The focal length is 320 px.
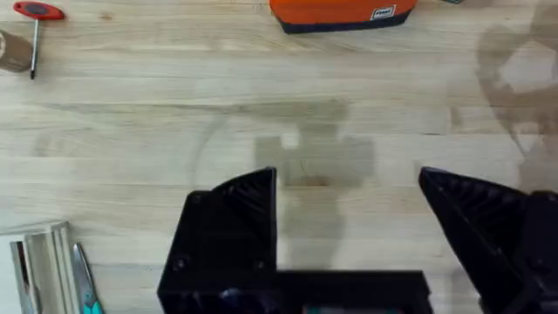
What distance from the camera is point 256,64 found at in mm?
546

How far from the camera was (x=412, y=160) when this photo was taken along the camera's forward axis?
547 mm

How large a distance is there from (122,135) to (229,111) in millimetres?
191

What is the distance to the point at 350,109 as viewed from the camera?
546mm

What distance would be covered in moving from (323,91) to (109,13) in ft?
1.293

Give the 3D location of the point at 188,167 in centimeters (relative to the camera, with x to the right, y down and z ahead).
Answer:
(-15.3, 1.2, 55.2)

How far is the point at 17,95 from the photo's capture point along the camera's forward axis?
21.74 inches

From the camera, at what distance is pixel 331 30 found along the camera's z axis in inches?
21.37

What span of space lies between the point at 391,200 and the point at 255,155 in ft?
0.813

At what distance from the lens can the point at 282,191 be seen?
0.550 metres

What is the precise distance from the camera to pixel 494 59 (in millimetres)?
541

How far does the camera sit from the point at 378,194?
549 mm

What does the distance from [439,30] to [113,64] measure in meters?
0.563

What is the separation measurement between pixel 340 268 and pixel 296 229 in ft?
0.339

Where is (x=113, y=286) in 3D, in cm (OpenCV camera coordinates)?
(-28.7, 22.3, 56.0)

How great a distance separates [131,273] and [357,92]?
507mm

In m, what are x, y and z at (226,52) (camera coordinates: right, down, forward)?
(-0.087, -0.185, 0.546)

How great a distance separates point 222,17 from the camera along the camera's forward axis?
0.546 meters
